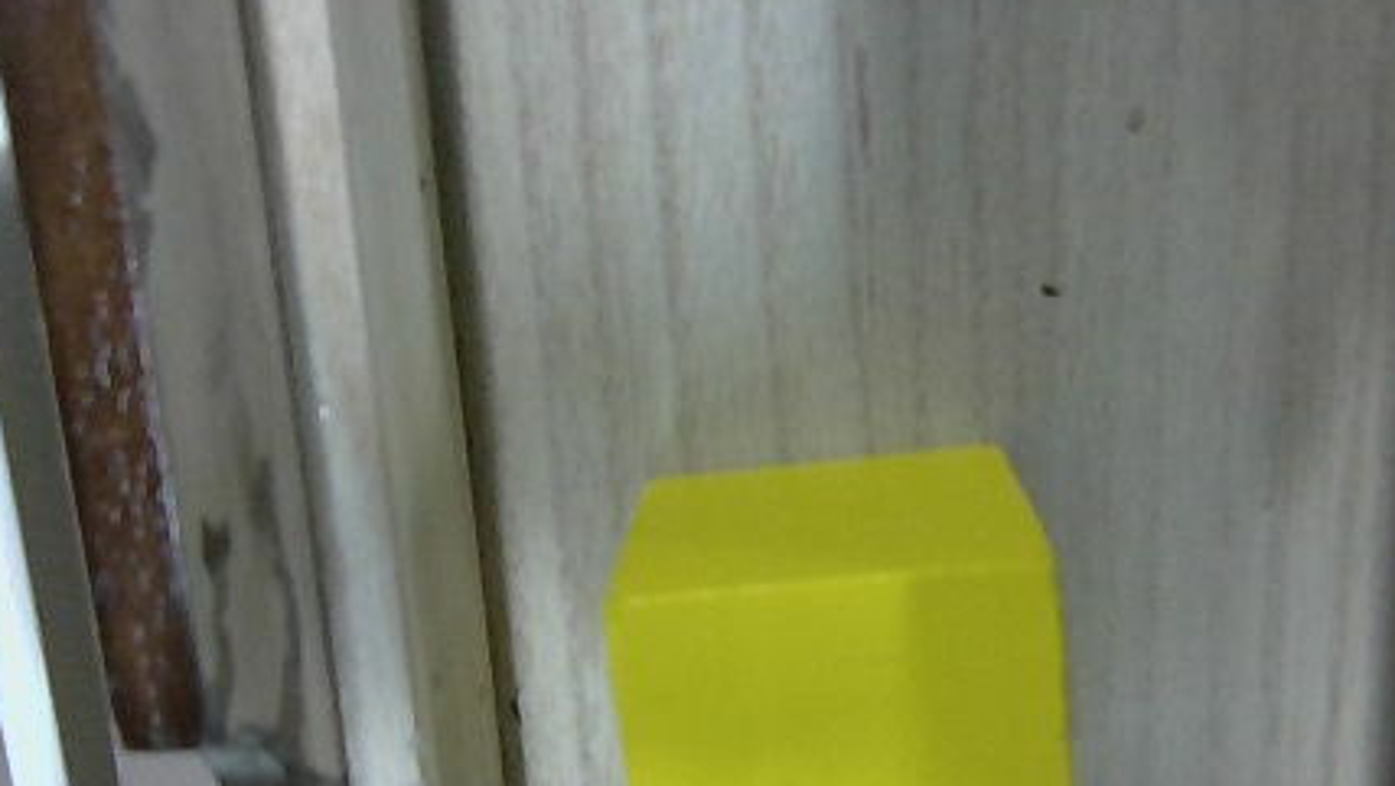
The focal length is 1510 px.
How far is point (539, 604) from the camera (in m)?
0.21
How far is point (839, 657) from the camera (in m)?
0.16
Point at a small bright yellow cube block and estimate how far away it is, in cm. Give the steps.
Pixel: (836, 637)
Endpoints: (623, 749), (1064, 705)
Size in pixels = √((1064 − 623)² + (749 − 705)²) = 443 px
True size ≈ 4.8 cm
Depth = focal length × true size ÷ size in pixels = 1510 × 4.8 ÷ 443 = 16.4 cm
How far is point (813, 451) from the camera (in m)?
0.21
